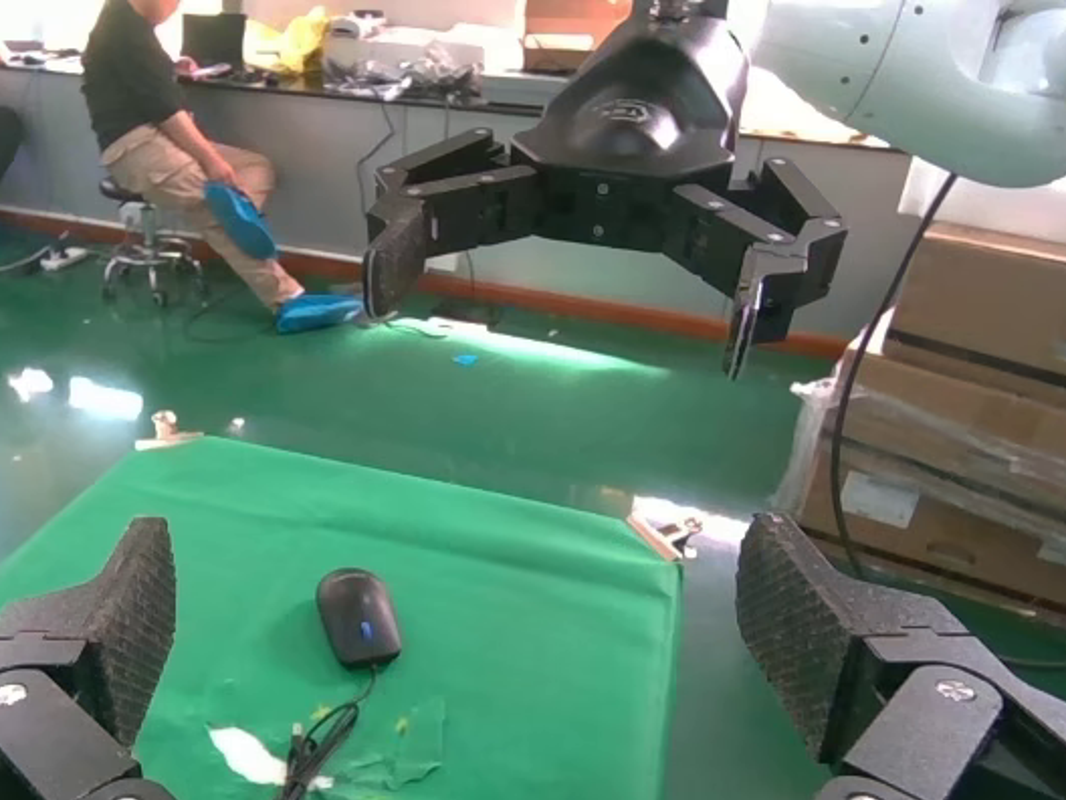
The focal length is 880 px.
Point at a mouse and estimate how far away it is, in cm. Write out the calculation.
Pixel: (360, 617)
Edges: (323, 629), (394, 606)
Apparent size = √((394 - 323)² + (629 - 606)²) = 75 px
Actual size ≈ 6.5 cm
Depth = focal length × actual size / apparent size = 880 × 6.5 / 75 = 76.3 cm
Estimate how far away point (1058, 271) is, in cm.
157.7
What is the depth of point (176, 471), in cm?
96.4
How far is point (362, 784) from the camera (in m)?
0.63
